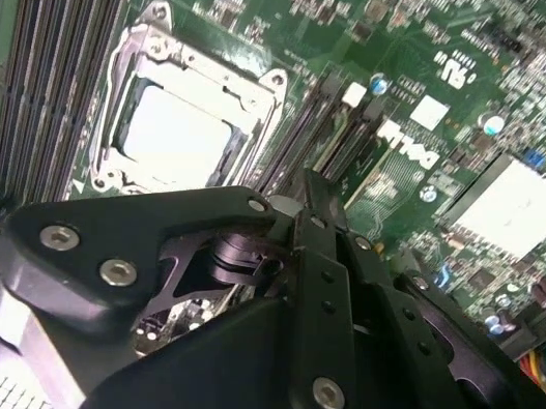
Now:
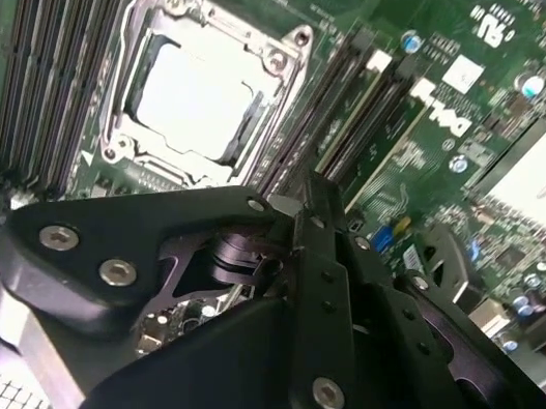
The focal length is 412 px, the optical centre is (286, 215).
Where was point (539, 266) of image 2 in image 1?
[509, 287]
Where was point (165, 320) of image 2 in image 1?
[154, 336]
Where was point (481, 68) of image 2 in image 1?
[446, 108]
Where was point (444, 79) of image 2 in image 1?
[412, 117]
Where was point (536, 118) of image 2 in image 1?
[499, 153]
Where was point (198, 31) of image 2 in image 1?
[179, 74]
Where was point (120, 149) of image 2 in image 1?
[109, 179]
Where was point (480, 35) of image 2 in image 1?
[444, 78]
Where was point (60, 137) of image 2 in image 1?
[53, 166]
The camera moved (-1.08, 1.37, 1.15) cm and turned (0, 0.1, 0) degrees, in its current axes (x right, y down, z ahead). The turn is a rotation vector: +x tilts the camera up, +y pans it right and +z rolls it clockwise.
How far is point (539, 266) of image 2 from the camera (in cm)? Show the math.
Same point in image 1: (509, 287)
Lens distortion: small
Without the rotation = (509, 287) rotated by (0, -0.1, 0) degrees = (508, 287)
Shift in x = 508 - 539 = -31 px
Pixels from centre = 508 - 286 = 222 px
Depth = (focal length × move right - pixels from centre × move ahead) / shift = (412 × (-1.08) - 222 × 1.15) / (-31) = (-444.96 - 255.3) / (-31) = -700.26 / (-31) = 22.6 cm
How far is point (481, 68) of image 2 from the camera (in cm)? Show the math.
Same point in image 1: (446, 108)
Lens distortion: small
Without the rotation = (446, 108) rotated by (0, -0.1, 0) degrees = (445, 108)
Shift in y = 108 - 68 = 40 px
Pixels from centre = 108 - 215 = -107 px
Depth = (focal length × move down - pixels from centre × move ahead) / shift = (412 × 1.37 - (-107) × 1.15) / 40 = (564.44 - (-123.05)) / 40 = 687.49 / 40 = 17.2 cm
